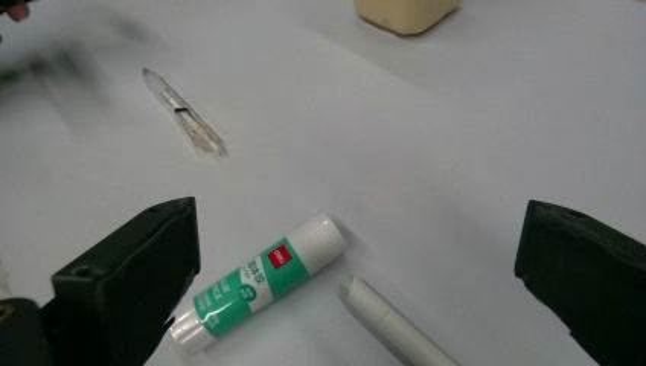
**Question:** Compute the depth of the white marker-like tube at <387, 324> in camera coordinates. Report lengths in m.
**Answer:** 0.163 meters.

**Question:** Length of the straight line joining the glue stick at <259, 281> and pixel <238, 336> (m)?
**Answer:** 0.036 meters.

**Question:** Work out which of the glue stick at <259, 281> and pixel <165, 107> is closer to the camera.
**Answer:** The glue stick at <259, 281>.

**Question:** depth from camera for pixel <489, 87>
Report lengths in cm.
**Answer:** 24.6 centimeters.

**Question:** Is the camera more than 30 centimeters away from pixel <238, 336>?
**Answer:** No.

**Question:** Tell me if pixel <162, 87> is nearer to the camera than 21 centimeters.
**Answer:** No.

